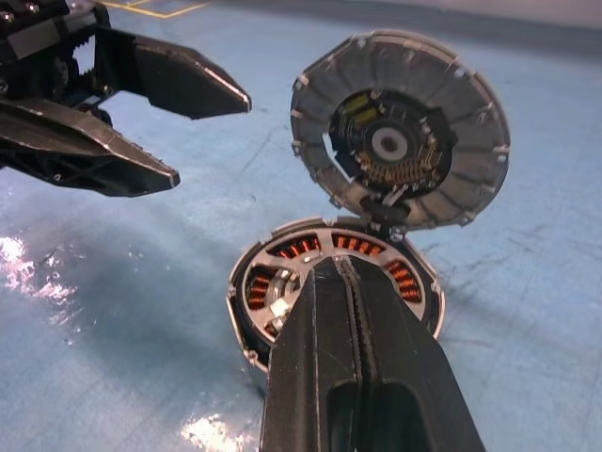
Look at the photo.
Prompt: Is the lid at (401, 132) farther from the camera than the housing at (282, 267), or is it the other way around?
Response: The housing.

Prompt: In terms of depth, which comes first from the camera: the spot at (555, 416) or the spot at (555, 186)?
Response: The spot at (555, 416).

Prompt: What's the z-distance of the spot at (206, 216) from the camera (mm)? A rough figure will do.
Response: Roughly 252 mm.

Prompt: Quick sanity check: the spot at (514, 79) more than 700 mm out from the camera?
Response: Nope.

Prompt: Kindly provide the distance between the housing at (282, 267) and the lid at (401, 132). Report lengths in mm. A rough figure will do.
Response: Roughly 82 mm.

Prompt: Distance of the spot at (537, 263) from camera < 400 mm?
Response: Yep.

Prompt: Distance of the spot at (134, 239) from the lens (mm)? A rough figure will do.
Response: Roughly 240 mm.

